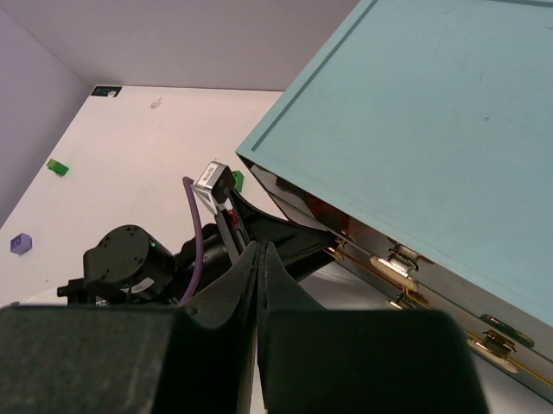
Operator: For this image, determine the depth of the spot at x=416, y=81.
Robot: roughly 27.3 cm
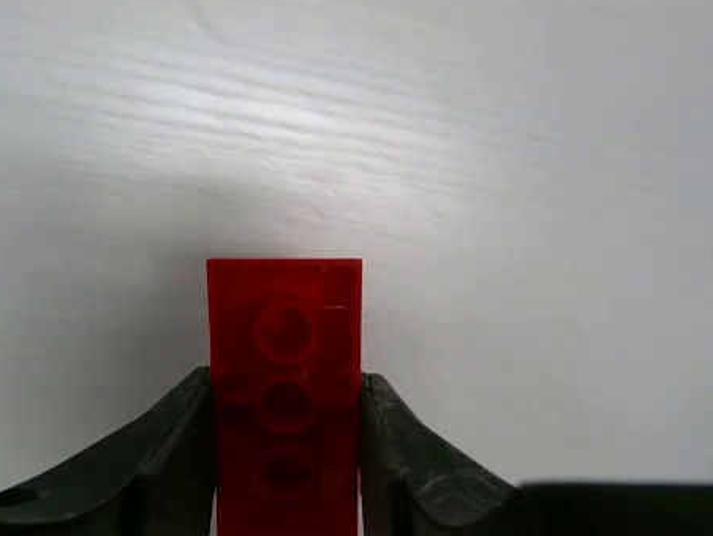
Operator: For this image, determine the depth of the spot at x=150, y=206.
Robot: roughly 15.9 cm
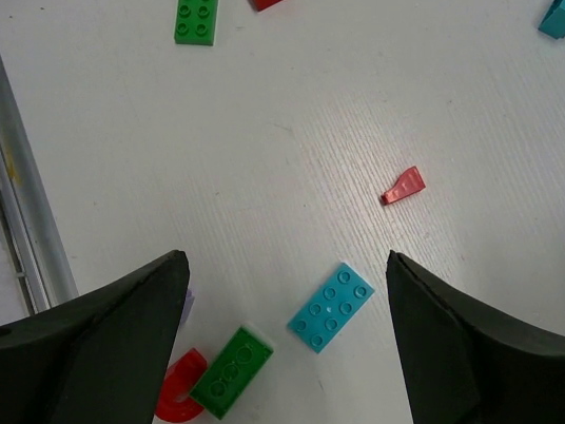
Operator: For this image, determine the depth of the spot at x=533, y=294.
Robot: roughly 31.2 cm
